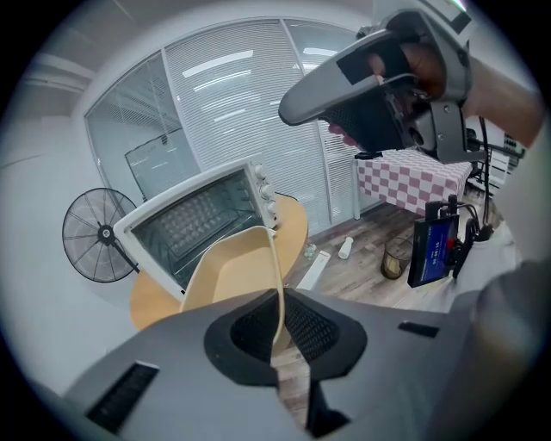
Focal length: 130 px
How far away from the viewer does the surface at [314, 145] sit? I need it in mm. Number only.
1082

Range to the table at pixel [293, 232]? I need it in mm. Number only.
441

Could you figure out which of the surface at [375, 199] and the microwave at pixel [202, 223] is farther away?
surface at [375, 199]

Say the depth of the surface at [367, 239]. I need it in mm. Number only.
1164

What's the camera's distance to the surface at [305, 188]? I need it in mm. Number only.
1238

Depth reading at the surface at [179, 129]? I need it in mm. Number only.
763

